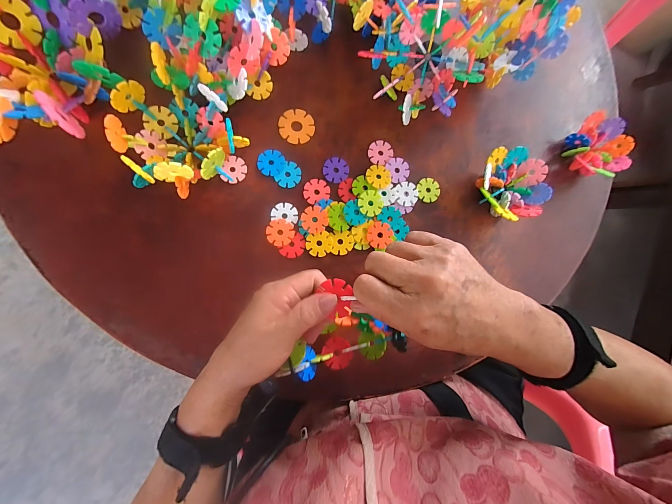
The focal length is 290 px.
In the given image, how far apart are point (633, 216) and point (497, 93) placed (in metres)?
0.82

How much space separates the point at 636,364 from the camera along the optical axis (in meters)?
0.23

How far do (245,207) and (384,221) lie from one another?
166 millimetres

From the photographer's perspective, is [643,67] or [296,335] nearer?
[296,335]

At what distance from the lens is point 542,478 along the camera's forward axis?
19.8 cm

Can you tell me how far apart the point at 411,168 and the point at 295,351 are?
0.26 m

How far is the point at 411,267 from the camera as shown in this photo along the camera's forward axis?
20.0 cm

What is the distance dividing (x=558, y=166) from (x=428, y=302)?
0.38 m

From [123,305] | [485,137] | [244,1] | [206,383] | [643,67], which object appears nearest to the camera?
[206,383]

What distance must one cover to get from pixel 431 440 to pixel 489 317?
0.12 metres

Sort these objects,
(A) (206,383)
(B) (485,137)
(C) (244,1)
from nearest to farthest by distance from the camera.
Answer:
(A) (206,383), (C) (244,1), (B) (485,137)

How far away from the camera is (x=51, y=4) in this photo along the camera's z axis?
287 mm

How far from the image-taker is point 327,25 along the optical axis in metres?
0.34

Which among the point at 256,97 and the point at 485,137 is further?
the point at 485,137

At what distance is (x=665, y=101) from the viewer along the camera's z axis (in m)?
1.05

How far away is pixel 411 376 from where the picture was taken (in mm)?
353

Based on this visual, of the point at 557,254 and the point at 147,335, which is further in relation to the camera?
the point at 557,254

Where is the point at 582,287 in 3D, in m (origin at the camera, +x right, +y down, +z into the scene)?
(0.842, 0.123, 1.006)

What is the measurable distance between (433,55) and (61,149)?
0.43 meters

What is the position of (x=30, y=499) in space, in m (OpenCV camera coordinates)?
(-0.745, 0.604, 0.718)

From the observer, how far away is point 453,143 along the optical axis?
391 mm

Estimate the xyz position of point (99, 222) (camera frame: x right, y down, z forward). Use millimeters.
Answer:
(-254, -32, 317)

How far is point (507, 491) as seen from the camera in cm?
18.9
